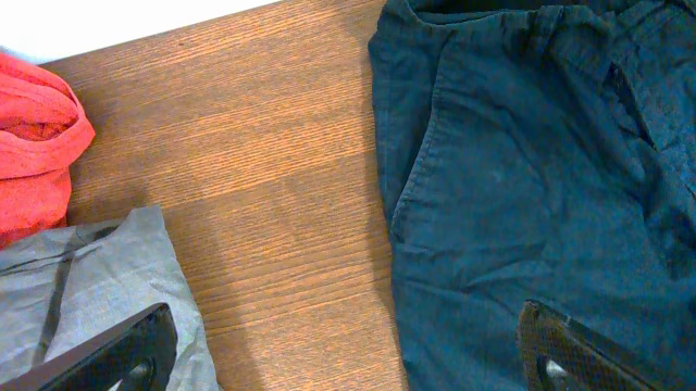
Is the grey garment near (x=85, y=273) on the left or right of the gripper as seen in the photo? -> left
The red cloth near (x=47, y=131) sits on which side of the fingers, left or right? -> left
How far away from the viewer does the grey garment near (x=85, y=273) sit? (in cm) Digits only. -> 22.6
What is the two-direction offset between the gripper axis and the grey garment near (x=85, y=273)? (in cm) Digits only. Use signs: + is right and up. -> [-16.9, -7.2]
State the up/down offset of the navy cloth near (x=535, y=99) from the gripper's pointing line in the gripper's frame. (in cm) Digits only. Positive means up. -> +1.9
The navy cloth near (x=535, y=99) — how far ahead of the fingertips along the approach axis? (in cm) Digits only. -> 21.6
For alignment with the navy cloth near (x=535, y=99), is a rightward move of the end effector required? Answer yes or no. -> Yes
